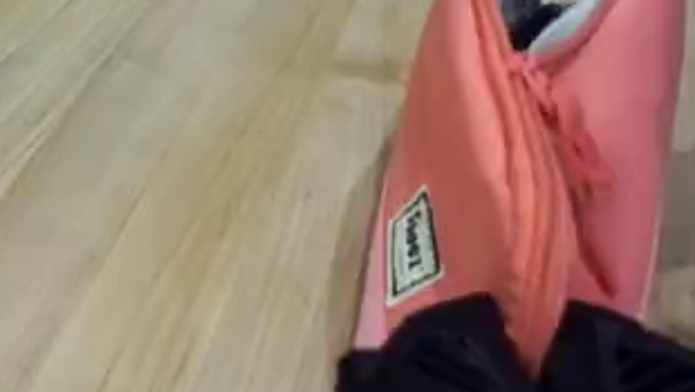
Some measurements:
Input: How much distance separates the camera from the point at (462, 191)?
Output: 21.7cm
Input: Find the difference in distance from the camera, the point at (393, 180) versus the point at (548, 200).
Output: 5.0cm
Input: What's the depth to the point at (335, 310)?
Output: 27.3cm
